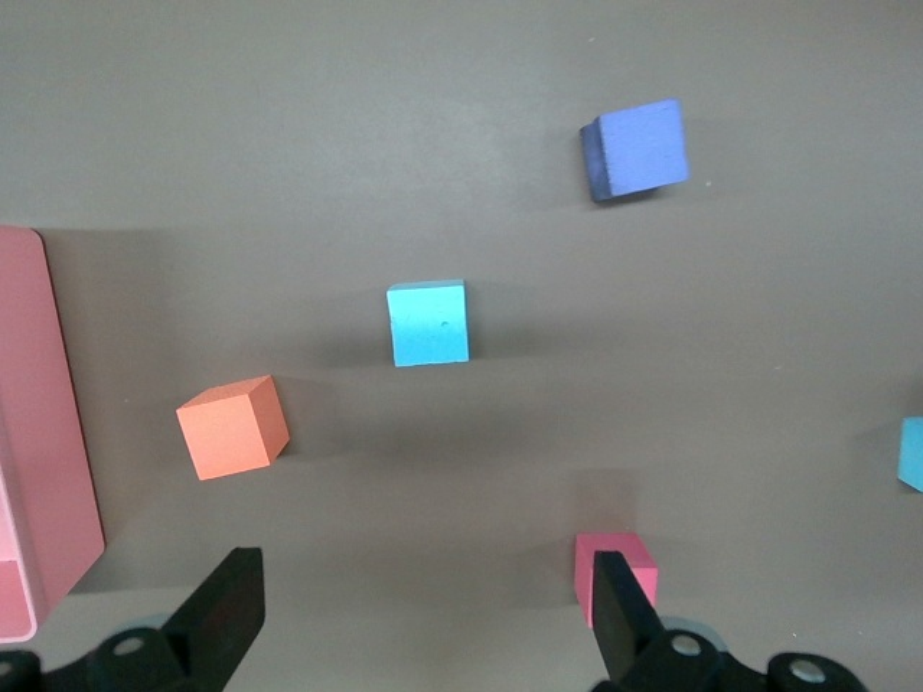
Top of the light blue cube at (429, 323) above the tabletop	2.6 in.
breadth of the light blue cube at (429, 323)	2.2 in.
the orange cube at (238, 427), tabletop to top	2.4 in.
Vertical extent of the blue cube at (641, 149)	2.6 in.
